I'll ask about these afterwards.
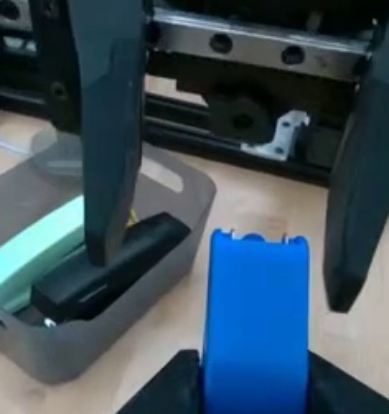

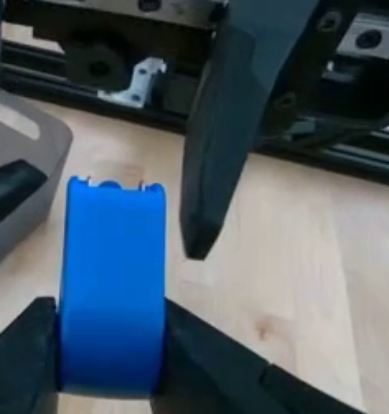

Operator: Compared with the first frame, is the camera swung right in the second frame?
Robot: Yes
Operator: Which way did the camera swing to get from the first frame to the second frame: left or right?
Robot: Right
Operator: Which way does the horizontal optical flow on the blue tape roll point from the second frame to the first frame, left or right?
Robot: Right
